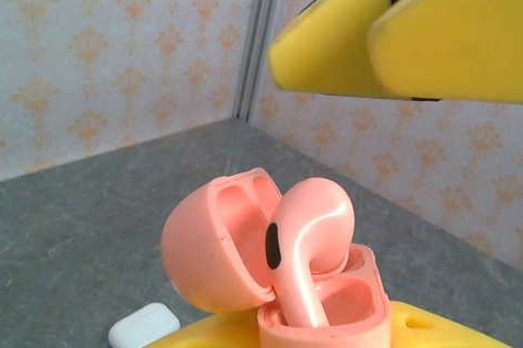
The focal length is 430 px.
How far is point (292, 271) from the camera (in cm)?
6.6
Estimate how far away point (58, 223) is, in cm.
51.1
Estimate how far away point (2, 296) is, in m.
0.410
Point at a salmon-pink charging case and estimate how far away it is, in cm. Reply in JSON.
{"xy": [214, 262], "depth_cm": 6.0}
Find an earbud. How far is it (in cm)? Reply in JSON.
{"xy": [312, 224], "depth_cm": 7.3}
